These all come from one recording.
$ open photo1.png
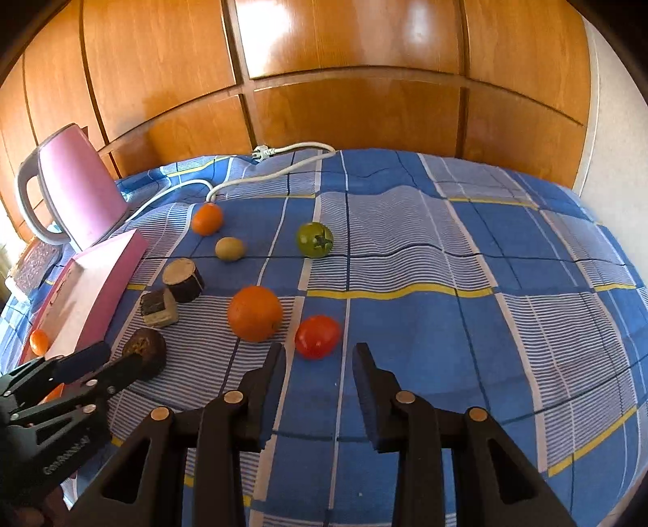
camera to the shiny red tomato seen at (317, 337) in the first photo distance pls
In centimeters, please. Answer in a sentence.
The shiny red tomato seen at (317, 337) in the first photo has a depth from the camera of 14.9 centimetres.
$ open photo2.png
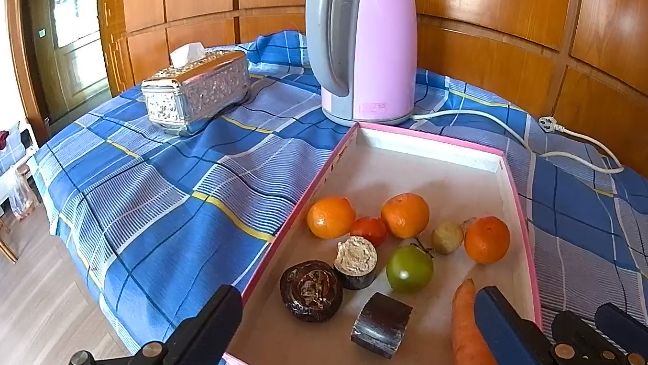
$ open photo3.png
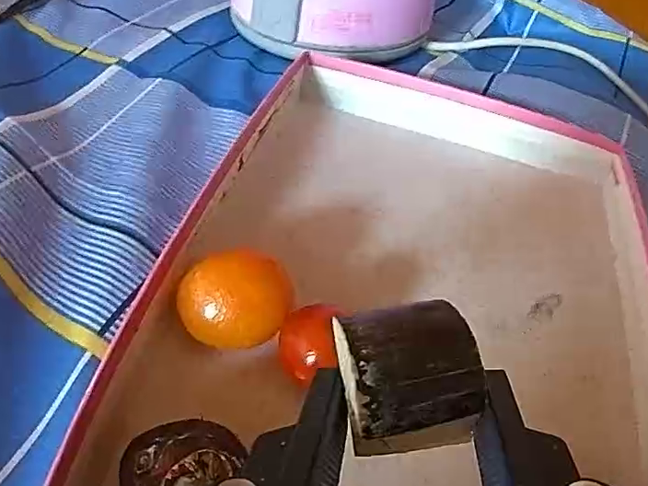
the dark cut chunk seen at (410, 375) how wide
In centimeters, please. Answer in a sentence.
The dark cut chunk seen at (410, 375) measures 2.7 centimetres across.
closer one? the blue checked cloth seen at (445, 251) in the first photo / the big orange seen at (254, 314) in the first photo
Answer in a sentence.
Between the blue checked cloth seen at (445, 251) in the first photo and the big orange seen at (254, 314) in the first photo, the one more in the foreground is the big orange.
